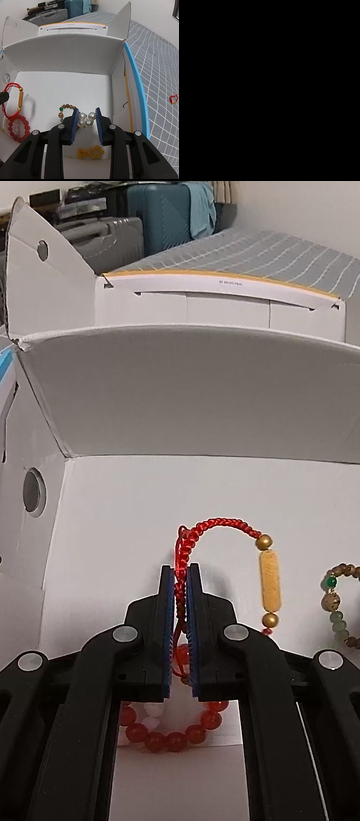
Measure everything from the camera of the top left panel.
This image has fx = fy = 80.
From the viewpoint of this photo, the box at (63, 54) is 0.18 metres away.
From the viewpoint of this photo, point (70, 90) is 0.21 metres away.
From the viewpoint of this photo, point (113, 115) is 0.18 metres away.
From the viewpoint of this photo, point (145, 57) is 0.36 metres away.
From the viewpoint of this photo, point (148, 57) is 0.37 metres away.
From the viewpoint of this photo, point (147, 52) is 0.41 metres away.
